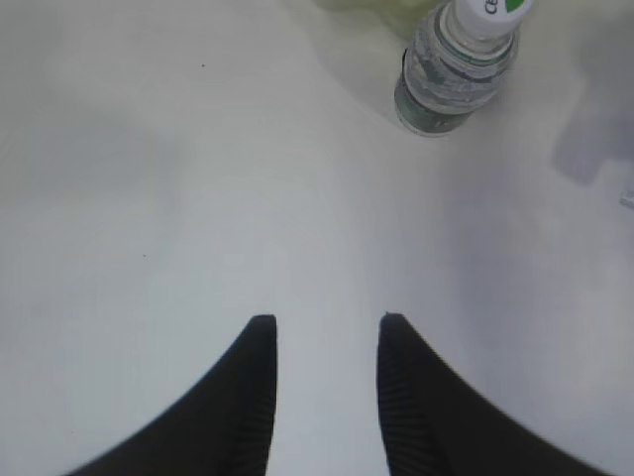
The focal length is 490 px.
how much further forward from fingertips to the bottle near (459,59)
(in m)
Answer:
The bottle near (459,59): 0.165 meters.
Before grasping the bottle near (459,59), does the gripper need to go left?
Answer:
No
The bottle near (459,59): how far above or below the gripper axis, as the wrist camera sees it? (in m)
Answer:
Nudge it 0.064 meters up.
